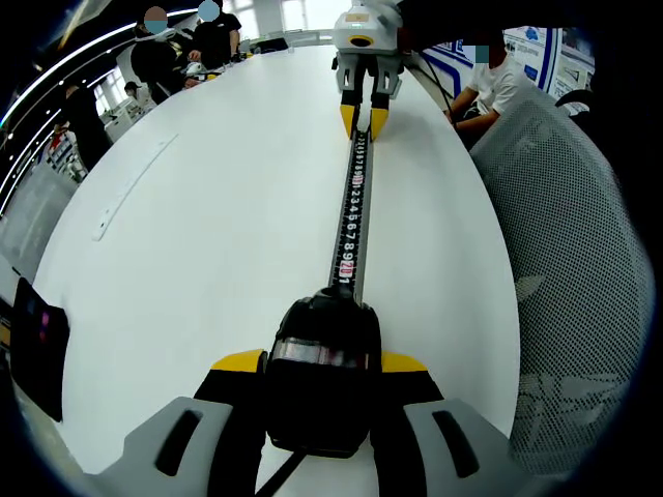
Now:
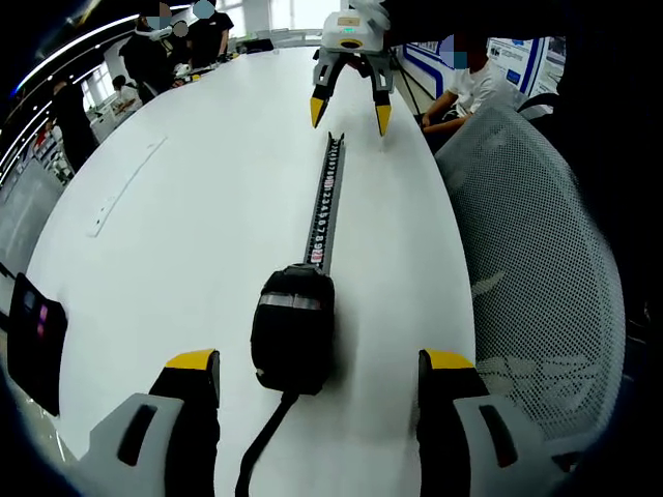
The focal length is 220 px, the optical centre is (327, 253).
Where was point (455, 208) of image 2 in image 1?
[496, 208]
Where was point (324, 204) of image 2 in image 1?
[354, 204]
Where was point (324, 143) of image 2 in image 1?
[349, 134]
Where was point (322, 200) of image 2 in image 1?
[351, 199]
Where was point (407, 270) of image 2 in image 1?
[451, 283]
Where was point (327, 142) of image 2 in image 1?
[353, 134]
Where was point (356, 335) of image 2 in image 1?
hidden
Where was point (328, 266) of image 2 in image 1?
[362, 280]
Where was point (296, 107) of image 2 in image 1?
[315, 104]
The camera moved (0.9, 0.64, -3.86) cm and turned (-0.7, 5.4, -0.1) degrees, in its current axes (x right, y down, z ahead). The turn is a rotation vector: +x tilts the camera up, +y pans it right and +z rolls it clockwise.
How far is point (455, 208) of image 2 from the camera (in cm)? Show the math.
Match in image 1: (496, 208)
Lens distortion: too large to triangulate
Estimated depth ≈ 28.5 cm
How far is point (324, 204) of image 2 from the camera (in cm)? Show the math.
Match in image 1: (354, 204)
Lens distortion: small
Without the rotation = (354, 204) rotated by (0.7, -5.4, 0.1) degrees = (333, 202)
Parallax in x = 333 - 324 = 9 px, too small to triangulate
Estimated depth ≈ 25.3 cm
